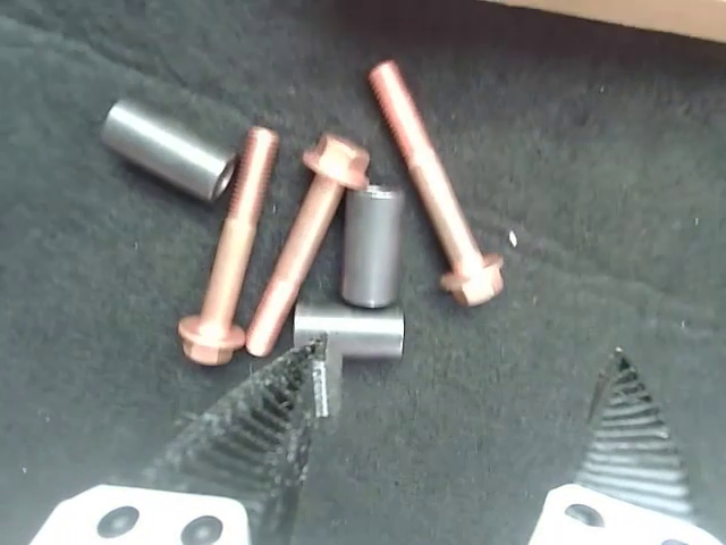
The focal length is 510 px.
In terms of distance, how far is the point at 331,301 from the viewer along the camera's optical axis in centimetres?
16.8

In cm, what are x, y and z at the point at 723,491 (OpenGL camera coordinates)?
(13.6, -8.4, -19.1)

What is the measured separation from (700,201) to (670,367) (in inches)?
2.26

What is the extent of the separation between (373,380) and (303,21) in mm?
121

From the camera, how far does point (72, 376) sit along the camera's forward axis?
190 millimetres

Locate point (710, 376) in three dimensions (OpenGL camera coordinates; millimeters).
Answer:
(122, -39, -180)

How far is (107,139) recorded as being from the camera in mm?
156

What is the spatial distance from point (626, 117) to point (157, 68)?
14.7cm

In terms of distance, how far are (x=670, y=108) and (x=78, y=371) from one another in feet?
0.718

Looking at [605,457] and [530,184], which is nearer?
[605,457]

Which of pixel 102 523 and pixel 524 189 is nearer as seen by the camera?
pixel 102 523

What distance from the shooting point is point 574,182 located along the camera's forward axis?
16.6 centimetres

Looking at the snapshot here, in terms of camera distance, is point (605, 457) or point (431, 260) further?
point (431, 260)

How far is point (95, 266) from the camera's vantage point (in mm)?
179

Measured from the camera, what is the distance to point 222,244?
166 millimetres

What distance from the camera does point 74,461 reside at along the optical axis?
19.9 cm

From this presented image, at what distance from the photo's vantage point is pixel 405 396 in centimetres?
18.6

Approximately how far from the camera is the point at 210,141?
157 mm

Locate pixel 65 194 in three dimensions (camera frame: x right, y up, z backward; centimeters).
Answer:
(-9.8, 2.4, -17.3)

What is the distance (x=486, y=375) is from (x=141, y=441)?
131 mm
